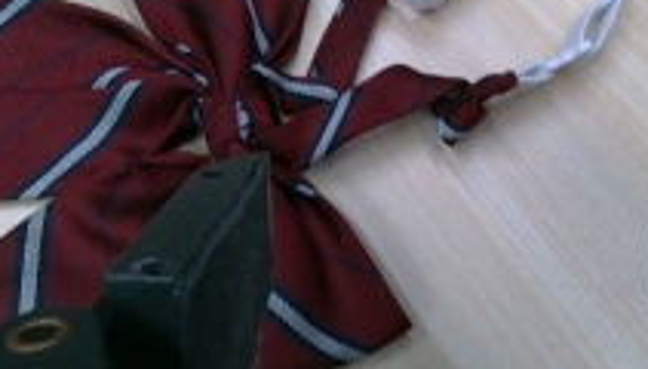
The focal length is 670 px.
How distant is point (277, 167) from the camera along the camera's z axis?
0.17 meters

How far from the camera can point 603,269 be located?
168mm

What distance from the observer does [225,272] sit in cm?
8.1

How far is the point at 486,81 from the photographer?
0.17 metres

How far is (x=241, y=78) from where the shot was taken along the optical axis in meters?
0.18

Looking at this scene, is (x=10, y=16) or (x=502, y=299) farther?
(x=10, y=16)

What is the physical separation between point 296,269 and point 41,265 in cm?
6.2

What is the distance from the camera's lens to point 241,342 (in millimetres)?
87

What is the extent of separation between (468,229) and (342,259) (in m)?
0.04

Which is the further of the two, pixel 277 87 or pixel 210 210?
pixel 277 87

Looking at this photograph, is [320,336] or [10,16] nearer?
[320,336]

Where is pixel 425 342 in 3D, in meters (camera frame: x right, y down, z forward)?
(0.025, 0.039, 0.164)

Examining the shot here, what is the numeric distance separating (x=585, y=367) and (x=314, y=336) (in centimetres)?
6.7

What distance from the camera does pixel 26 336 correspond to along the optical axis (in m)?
0.07

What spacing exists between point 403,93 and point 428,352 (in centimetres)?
6.6

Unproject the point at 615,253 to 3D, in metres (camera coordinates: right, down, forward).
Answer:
(0.077, 0.018, 0.169)

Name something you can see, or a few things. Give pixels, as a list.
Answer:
- bow tie (133,136)

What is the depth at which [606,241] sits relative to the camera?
0.560 ft
